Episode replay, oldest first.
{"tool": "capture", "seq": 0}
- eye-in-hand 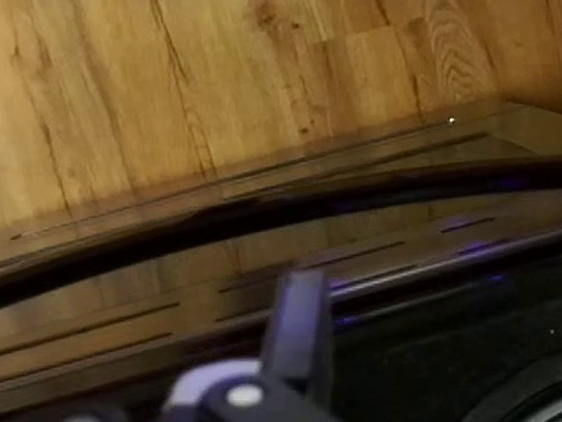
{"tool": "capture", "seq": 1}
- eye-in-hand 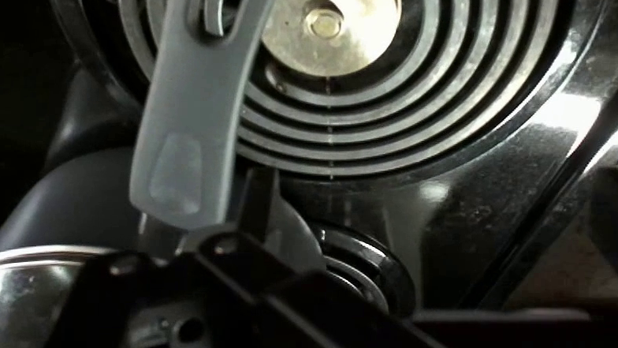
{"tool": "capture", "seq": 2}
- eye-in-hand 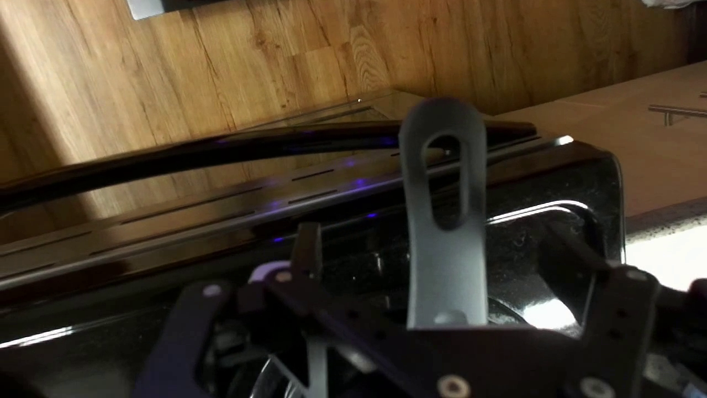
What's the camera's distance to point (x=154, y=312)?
It's about 25.8 centimeters away.
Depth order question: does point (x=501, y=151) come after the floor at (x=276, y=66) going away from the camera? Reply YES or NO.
NO.
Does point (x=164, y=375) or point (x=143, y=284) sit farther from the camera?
Looks like point (x=143, y=284).
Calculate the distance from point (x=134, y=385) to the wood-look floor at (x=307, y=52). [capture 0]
~94.0 centimeters
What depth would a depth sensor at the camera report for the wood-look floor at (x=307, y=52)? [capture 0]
Maybe 139.0 centimeters.
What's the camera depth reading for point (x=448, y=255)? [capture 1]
37.5 centimeters or so.
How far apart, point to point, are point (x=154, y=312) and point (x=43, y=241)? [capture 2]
roughly 17.6 centimeters
